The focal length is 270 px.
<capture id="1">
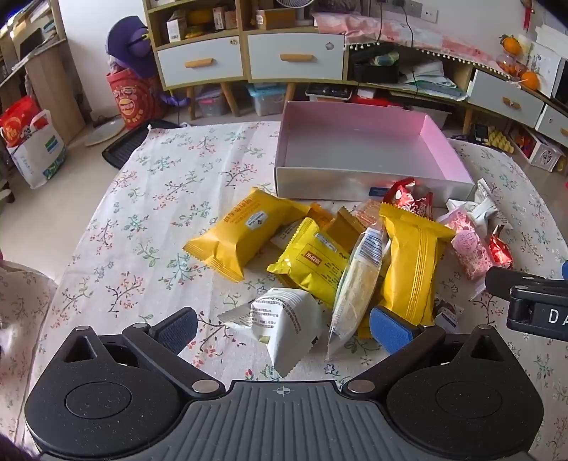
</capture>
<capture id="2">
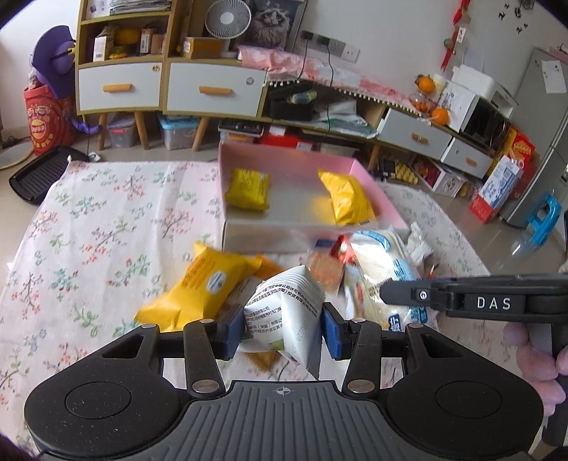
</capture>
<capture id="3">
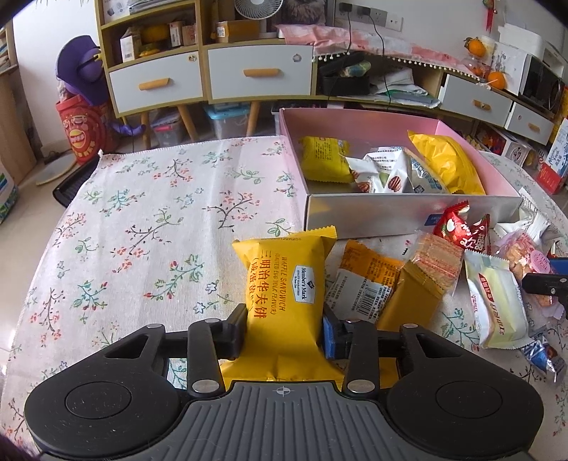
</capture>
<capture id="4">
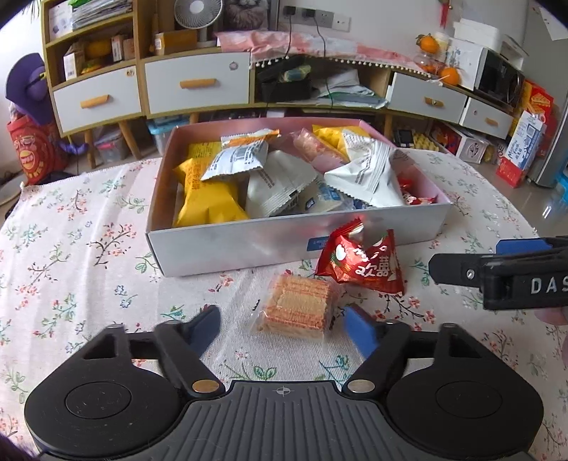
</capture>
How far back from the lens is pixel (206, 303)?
Roughly 0.18 metres.
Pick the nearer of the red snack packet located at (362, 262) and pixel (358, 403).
Pixel (358, 403) is in front.
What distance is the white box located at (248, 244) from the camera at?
Its depth is about 0.18 metres.
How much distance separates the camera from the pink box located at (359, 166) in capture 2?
That's 0.46 metres.
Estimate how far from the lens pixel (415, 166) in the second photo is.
Roughly 1.55 metres.
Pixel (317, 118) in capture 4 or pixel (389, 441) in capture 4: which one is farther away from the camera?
Probably pixel (317, 118) in capture 4.
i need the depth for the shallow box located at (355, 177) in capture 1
About 0.28 metres.
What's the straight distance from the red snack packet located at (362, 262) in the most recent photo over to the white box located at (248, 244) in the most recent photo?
approx 0.08 metres
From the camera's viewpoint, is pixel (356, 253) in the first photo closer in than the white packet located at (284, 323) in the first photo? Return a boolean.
False
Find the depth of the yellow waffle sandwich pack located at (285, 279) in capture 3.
Depth: 0.13 metres.
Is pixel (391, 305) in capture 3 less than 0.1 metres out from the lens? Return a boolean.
False
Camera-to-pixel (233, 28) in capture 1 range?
About 0.80 metres.
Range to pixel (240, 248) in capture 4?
0.18 metres, roughly.
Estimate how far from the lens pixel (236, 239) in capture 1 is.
It's about 0.23 metres away.
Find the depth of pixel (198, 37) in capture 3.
Around 0.65 metres.
